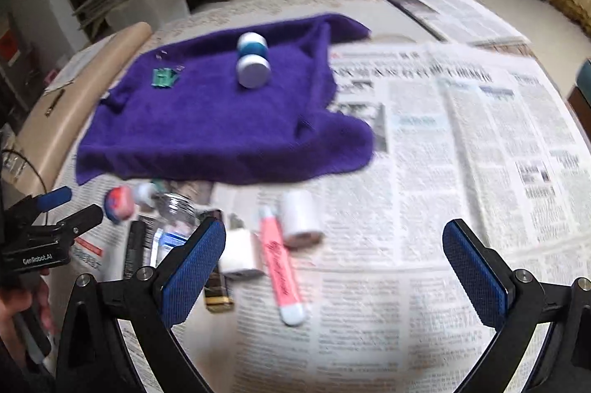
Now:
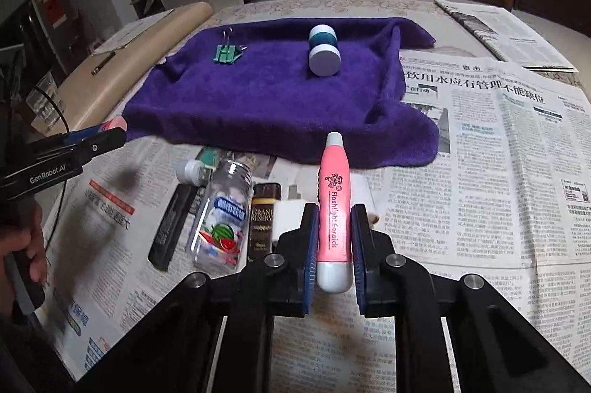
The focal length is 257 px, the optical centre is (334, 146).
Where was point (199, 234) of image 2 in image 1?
hidden
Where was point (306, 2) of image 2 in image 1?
[241, 7]
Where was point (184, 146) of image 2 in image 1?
[134, 181]
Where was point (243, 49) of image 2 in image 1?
[180, 70]
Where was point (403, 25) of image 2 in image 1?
[333, 21]
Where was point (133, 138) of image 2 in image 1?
[90, 179]
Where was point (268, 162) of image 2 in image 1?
[208, 188]
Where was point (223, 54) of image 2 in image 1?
[160, 78]
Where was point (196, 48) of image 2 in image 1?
[136, 75]
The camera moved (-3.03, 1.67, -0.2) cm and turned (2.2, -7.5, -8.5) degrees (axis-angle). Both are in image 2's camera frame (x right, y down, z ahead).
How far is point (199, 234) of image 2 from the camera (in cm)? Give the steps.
Match in image 1: hidden, so can't triangulate
Depth ≈ 14.3 cm
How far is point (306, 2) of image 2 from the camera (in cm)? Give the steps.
Match in image 1: (241, 7)
Lens distortion: too large to triangulate
Depth ≈ 49.8 cm
